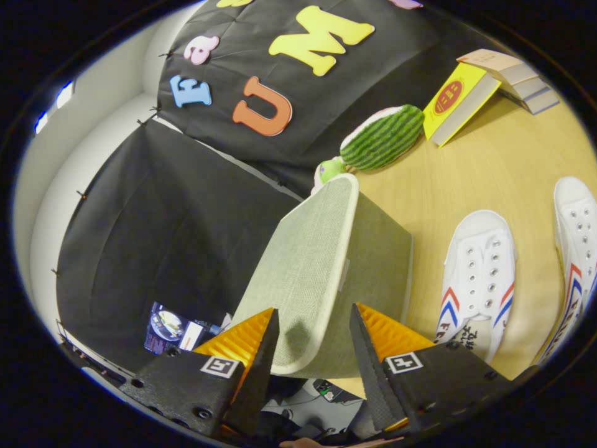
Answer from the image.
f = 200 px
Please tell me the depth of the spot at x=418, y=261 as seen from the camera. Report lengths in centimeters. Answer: approximately 27.4 cm
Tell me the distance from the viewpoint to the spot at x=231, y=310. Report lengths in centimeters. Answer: approximately 113.7 cm
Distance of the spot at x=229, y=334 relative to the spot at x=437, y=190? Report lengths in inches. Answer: approximately 15.6 in
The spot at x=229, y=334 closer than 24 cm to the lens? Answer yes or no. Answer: yes
